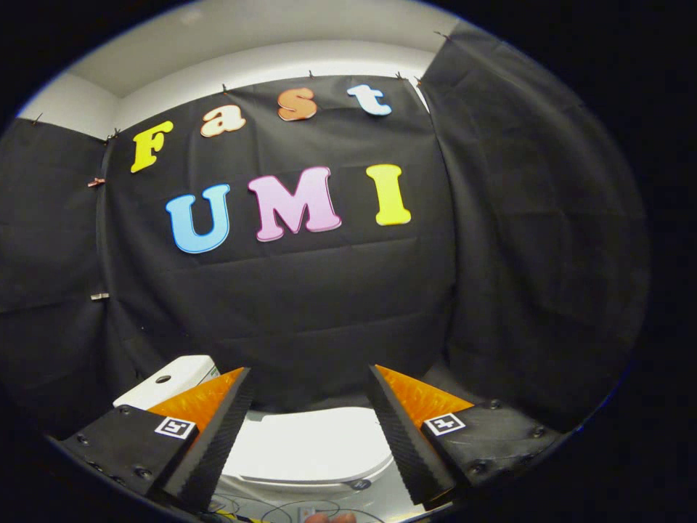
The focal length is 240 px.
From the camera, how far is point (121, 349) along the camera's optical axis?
78.4cm

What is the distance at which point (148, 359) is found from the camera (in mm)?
829

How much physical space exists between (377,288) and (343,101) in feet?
3.785

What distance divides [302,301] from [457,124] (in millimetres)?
1233

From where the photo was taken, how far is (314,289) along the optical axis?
0.938m

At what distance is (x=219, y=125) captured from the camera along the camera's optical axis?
37.03 inches

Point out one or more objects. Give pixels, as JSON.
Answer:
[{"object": "boxy white cistern", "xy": [170, 385]}, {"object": "toilet lid", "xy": [308, 447]}]

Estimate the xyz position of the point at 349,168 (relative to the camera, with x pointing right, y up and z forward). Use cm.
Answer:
(1.8, 48.2, 100.1)

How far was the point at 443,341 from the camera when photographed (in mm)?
1135

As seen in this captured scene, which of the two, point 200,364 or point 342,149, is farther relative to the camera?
point 342,149

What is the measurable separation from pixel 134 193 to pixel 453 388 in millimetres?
2141

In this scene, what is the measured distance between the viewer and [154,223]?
85.9cm

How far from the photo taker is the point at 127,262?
84.6 centimetres

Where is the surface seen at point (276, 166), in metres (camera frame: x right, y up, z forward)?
(-0.307, 0.493, 0.953)

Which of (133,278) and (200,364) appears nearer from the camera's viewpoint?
(200,364)

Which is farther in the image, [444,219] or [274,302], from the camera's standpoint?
[444,219]

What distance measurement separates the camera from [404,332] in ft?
3.409

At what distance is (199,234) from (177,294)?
12.90 inches
